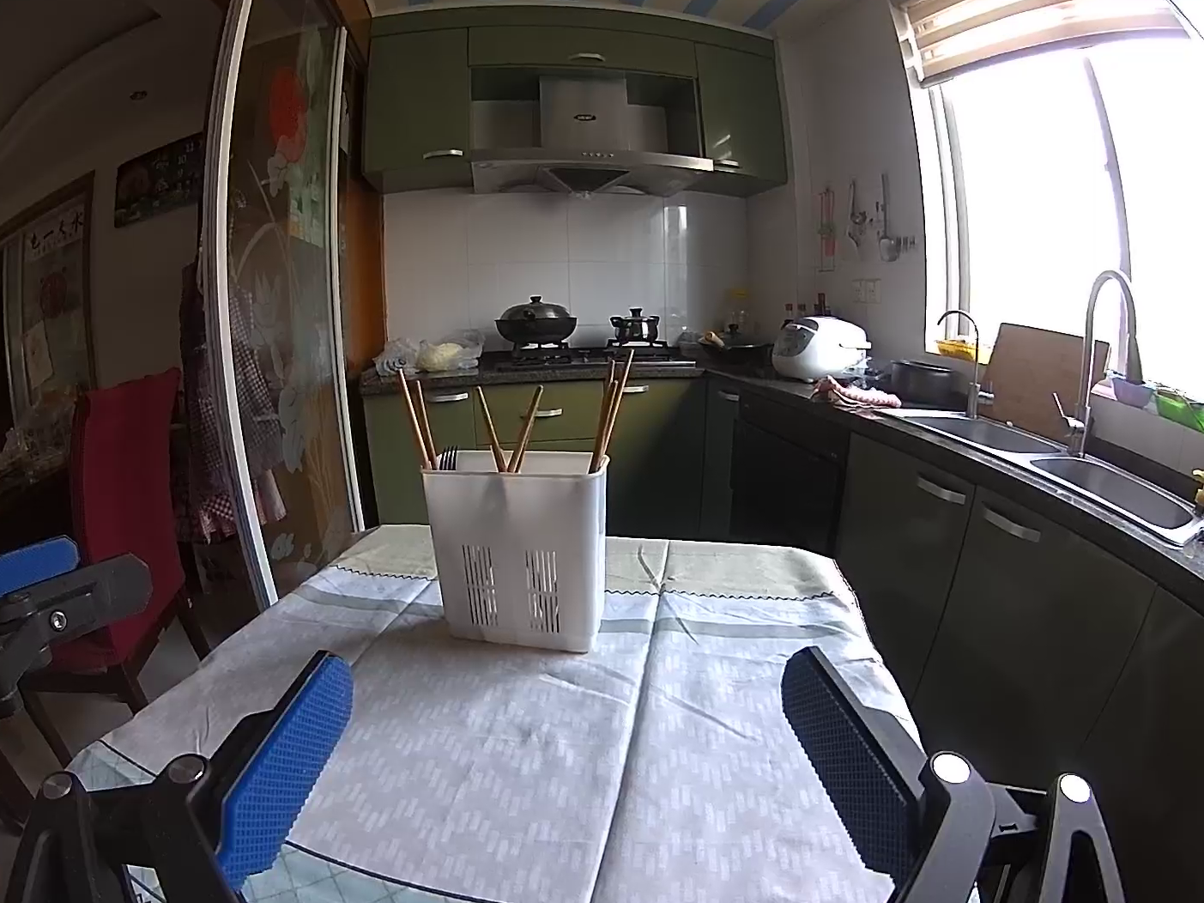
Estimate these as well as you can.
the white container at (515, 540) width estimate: 13.9 centimeters
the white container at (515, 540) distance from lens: 40.6 centimeters
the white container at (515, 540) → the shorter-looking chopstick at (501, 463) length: 6.4 centimeters
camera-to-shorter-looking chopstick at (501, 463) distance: 42.1 centimeters
